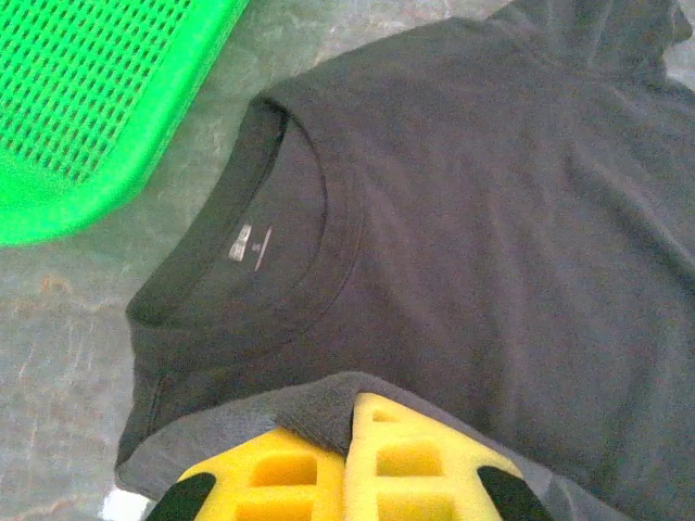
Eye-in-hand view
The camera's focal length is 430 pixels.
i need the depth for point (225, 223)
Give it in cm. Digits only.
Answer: 28.5
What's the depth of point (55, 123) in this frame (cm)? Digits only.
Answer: 27.1
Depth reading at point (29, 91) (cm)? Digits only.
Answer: 27.2
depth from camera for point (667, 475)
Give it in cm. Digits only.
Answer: 29.7
